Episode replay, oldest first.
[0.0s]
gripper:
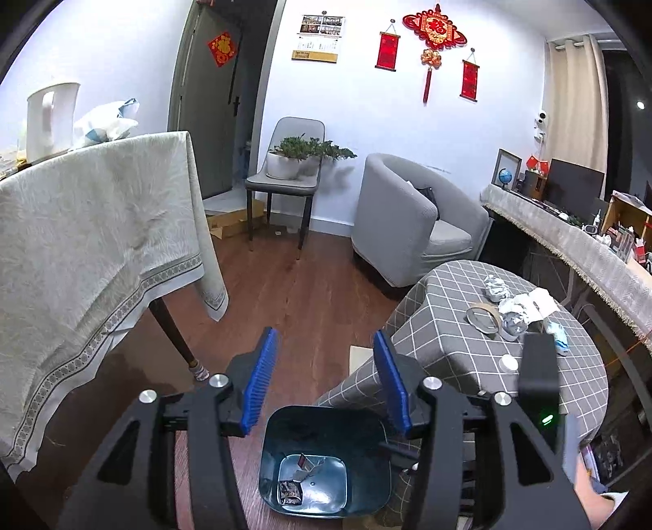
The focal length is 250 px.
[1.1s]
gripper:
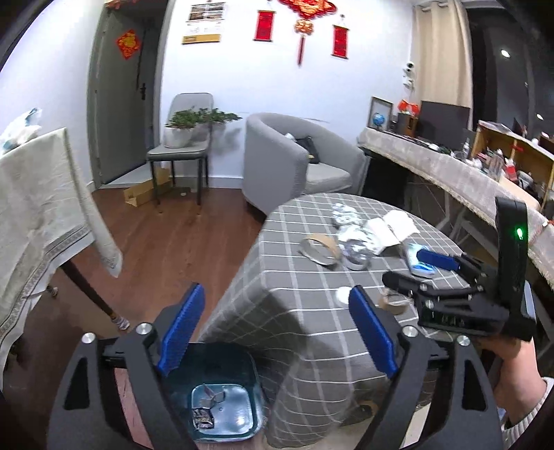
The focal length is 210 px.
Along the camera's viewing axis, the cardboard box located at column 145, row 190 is 1455 mm out.
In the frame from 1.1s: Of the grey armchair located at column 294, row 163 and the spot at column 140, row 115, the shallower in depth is the grey armchair located at column 294, row 163.
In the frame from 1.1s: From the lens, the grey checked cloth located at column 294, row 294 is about 248 mm away.
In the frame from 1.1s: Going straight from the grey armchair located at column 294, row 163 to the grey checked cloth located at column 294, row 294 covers 808 mm.
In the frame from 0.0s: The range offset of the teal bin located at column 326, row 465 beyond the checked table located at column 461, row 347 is 241 mm.
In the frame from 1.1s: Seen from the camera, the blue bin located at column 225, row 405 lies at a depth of 461 mm.
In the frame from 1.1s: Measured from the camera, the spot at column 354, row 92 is 1442 mm away.
